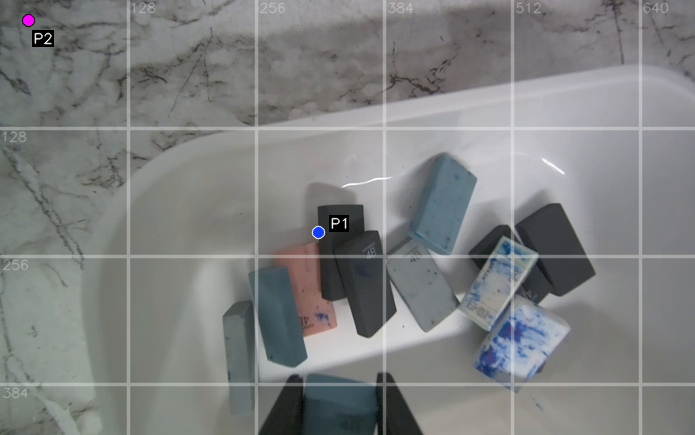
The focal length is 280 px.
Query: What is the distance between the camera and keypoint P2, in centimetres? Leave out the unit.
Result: 12.9
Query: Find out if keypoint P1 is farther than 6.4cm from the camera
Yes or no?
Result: yes
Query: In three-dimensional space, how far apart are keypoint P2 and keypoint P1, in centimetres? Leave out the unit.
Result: 16.5
